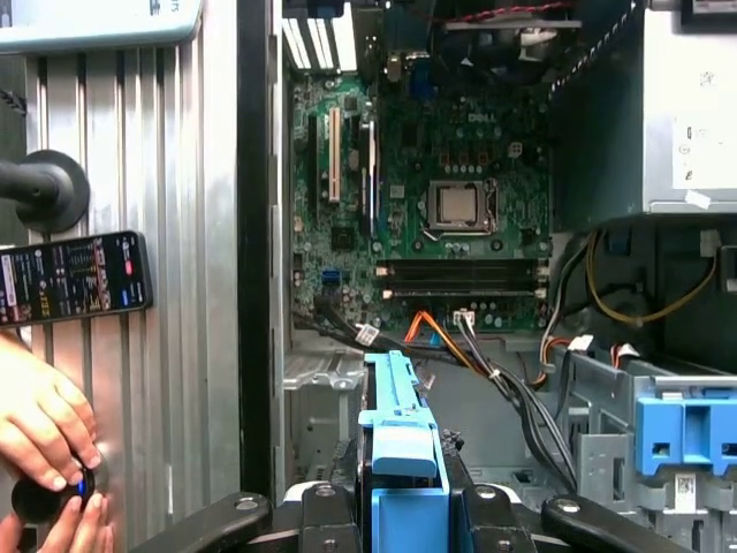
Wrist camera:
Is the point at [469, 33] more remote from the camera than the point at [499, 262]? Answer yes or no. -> no
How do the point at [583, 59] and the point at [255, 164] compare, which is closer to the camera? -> the point at [255, 164]
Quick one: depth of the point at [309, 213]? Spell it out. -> forty-three centimetres
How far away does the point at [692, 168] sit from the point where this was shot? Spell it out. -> twenty-nine centimetres
